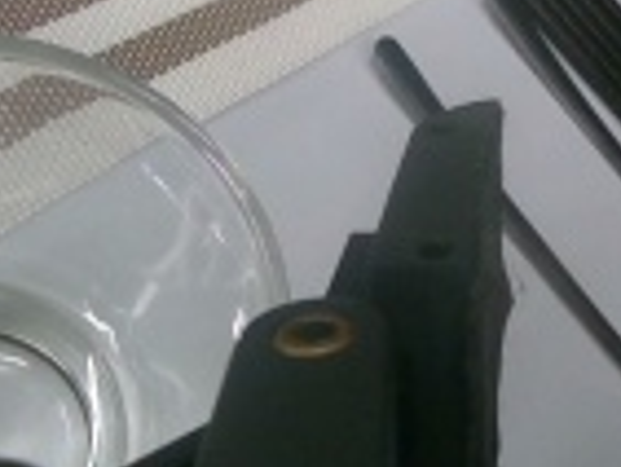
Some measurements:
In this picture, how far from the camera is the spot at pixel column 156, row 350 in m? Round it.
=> 0.21m
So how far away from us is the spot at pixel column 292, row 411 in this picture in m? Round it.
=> 0.07m
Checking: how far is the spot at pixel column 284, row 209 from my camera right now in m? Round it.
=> 0.23m
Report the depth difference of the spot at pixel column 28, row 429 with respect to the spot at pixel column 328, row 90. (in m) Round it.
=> -0.05m
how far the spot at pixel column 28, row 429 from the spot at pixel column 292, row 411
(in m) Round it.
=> 0.14m
